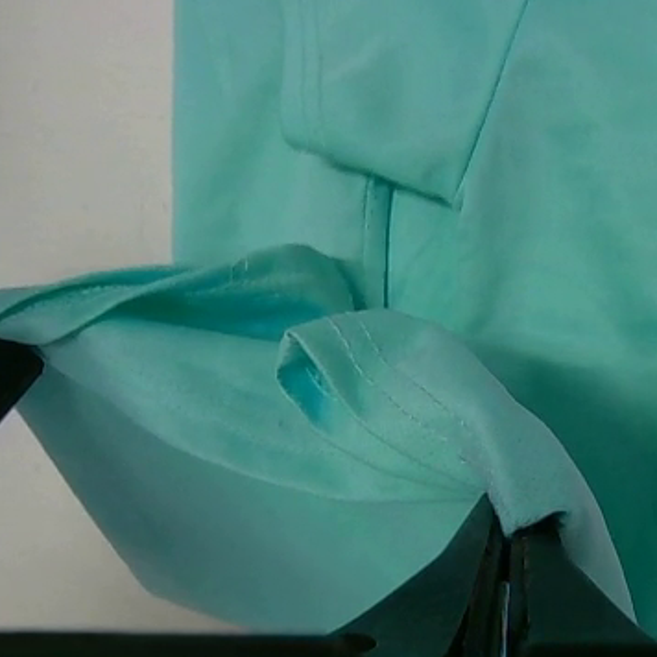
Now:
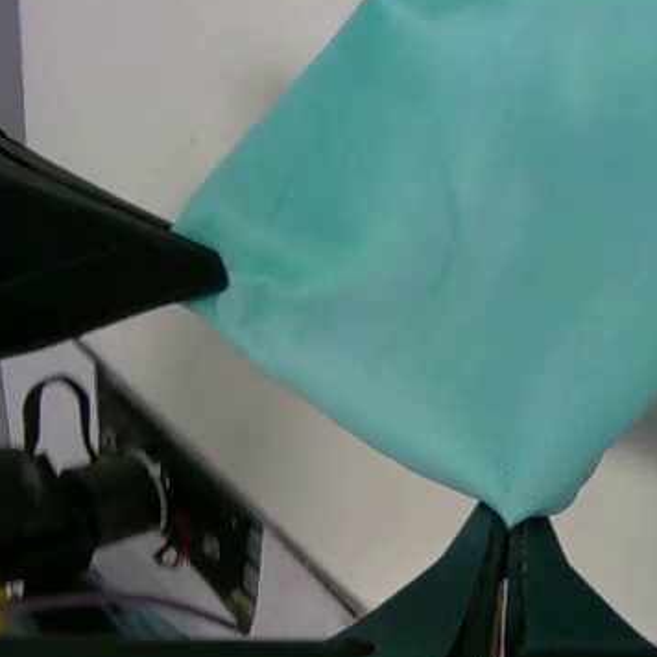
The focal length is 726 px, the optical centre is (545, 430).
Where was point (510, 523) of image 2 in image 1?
on the gripper
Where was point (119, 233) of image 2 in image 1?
moved
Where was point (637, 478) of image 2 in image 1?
out of view
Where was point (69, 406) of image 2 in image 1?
out of view
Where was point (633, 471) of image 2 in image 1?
out of view
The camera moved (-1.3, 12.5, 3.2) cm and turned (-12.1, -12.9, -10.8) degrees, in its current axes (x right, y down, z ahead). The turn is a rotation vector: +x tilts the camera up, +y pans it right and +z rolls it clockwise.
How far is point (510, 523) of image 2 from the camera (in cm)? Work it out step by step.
Same point in image 1: it moves with the camera, so can't triangulate
Depth by eye ≈ 12.5 cm
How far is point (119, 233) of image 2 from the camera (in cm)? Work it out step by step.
Same point in image 1: it moved, so can't triangulate
Depth by eye ≈ 24.8 cm
